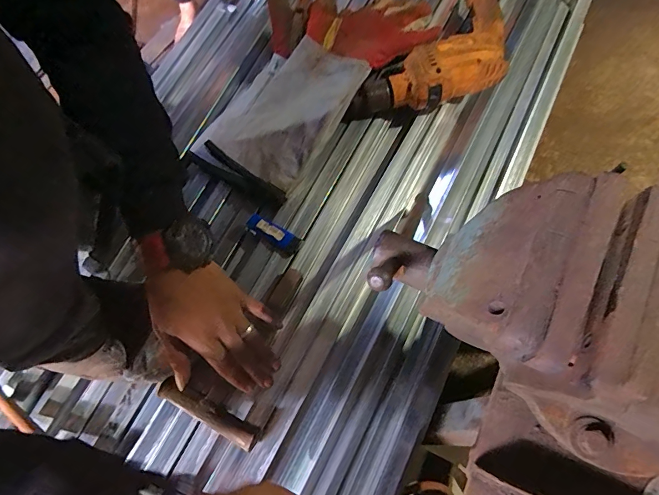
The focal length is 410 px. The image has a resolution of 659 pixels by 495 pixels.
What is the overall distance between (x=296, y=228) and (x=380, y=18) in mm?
355

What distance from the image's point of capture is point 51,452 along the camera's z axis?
0.31m

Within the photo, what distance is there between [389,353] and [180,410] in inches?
10.13

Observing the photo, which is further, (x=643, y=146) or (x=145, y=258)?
(x=643, y=146)

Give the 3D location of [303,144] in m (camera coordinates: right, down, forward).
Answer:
(-0.035, -0.140, 0.565)

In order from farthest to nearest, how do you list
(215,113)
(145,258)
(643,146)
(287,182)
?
1. (643,146)
2. (215,113)
3. (287,182)
4. (145,258)

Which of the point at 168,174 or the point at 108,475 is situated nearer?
the point at 108,475

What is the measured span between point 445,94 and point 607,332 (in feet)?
1.46

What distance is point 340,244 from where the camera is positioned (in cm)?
55.0

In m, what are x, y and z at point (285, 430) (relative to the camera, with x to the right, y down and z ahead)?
(-0.050, 0.206, 0.446)

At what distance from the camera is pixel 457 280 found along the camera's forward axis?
28.5cm

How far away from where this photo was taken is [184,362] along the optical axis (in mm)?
419

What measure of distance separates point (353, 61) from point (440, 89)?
0.435ft

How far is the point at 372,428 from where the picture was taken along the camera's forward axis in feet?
1.59

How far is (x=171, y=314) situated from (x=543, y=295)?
12.77 inches

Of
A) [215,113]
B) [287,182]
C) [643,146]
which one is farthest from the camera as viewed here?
[643,146]

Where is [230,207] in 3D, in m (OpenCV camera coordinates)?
(-0.145, -0.058, 0.599)

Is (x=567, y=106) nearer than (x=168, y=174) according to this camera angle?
No

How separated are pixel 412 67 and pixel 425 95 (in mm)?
42

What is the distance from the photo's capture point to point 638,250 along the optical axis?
9.06 inches

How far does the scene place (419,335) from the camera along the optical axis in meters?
0.51

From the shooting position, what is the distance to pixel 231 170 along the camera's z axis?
1.999ft

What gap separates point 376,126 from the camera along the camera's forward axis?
0.62 metres
